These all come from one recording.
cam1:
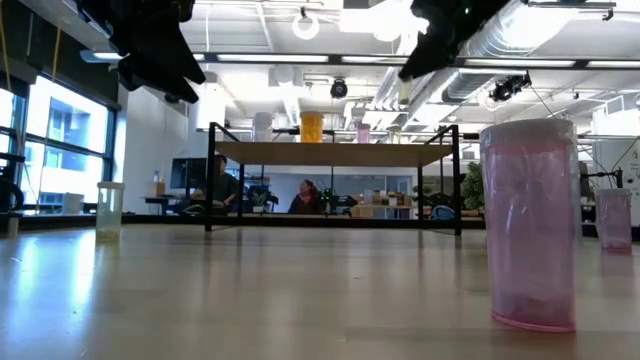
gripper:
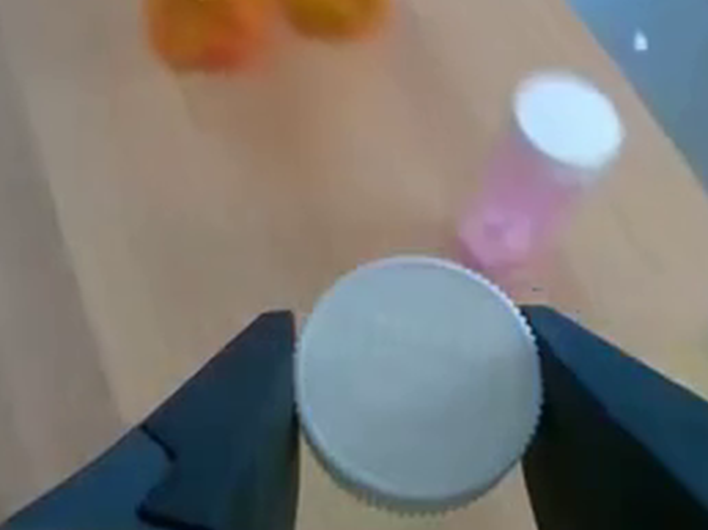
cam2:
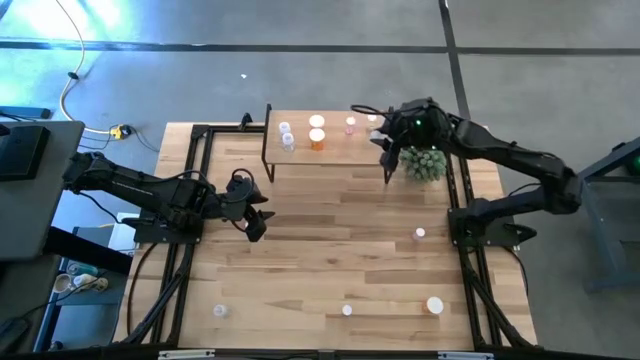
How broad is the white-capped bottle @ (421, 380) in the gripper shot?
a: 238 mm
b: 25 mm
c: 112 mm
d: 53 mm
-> b
